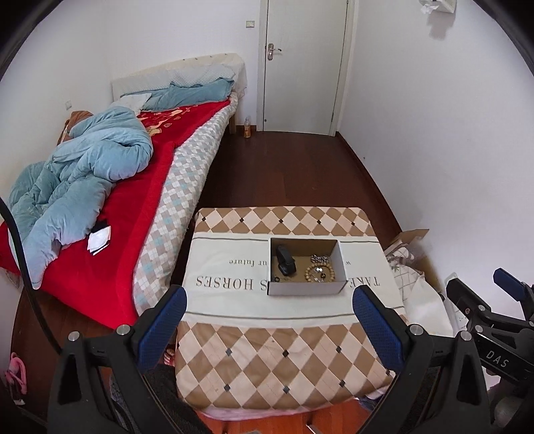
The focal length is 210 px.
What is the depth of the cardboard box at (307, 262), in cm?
52.7
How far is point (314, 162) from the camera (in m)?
1.772
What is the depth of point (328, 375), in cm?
33.9
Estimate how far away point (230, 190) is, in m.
1.444
